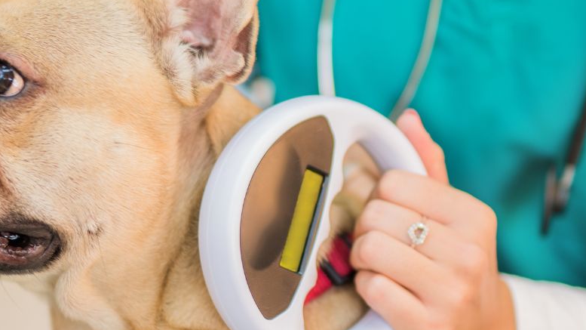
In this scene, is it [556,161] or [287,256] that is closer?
[287,256]

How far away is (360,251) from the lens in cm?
67

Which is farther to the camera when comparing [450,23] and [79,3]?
[450,23]

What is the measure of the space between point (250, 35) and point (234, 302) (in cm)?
18

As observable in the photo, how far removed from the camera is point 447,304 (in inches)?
26.1

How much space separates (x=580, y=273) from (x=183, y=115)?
422 mm

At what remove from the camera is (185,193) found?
68 centimetres

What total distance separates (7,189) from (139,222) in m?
0.09

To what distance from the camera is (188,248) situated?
0.69 meters

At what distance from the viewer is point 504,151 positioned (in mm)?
881

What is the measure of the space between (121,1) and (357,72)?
0.94ft

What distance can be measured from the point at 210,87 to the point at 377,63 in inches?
10.3

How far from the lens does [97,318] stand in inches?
27.2

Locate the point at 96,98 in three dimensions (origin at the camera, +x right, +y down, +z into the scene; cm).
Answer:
(-13, -4, 66)

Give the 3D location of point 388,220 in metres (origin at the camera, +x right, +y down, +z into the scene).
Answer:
(0.06, 0.04, 0.67)

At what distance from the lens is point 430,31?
0.88 metres

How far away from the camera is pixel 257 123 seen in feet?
1.96

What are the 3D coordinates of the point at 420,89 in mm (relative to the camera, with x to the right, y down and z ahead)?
(112, -66, 908)

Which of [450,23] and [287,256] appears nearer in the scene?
[287,256]

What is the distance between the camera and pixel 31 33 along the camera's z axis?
0.65 meters

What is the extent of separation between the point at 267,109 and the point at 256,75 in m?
0.39
